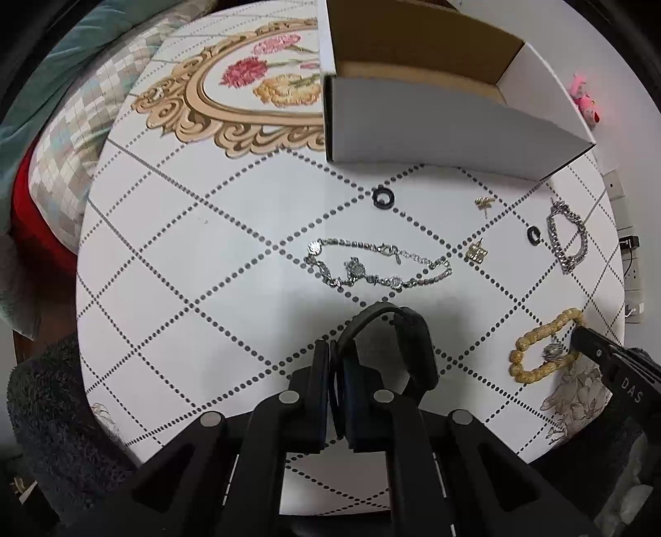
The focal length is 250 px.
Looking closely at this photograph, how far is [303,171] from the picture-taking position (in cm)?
14.5

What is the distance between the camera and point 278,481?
44 mm

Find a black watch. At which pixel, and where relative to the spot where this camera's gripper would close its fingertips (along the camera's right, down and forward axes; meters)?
(407, 343), offset (0.033, -0.007, -0.025)

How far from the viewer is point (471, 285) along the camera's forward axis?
139mm

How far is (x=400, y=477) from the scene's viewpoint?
41mm

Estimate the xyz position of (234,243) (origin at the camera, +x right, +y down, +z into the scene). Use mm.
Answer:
(-58, -22, 140)

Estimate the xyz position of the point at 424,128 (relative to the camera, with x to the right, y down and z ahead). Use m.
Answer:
(0.048, -0.080, 0.109)

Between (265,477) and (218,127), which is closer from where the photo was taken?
(265,477)

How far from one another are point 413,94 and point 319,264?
0.330 feet

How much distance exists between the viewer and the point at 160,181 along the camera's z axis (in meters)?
0.144

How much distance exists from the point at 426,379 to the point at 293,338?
7.3cm

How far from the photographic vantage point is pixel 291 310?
0.137 m

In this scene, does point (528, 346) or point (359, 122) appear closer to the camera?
point (359, 122)

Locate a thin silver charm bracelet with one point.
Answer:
[372, 269]

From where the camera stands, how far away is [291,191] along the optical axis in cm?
14.3

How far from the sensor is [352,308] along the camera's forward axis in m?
0.137

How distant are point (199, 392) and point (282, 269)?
3.71 inches

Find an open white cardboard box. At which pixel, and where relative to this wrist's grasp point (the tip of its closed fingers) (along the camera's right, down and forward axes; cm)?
(434,128), offset (5.4, -11.5, -2.2)

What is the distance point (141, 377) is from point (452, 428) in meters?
0.186

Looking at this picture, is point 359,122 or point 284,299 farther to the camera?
point 284,299

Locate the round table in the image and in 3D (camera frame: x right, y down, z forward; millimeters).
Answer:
(186, 247), at (-93, -21, 140)
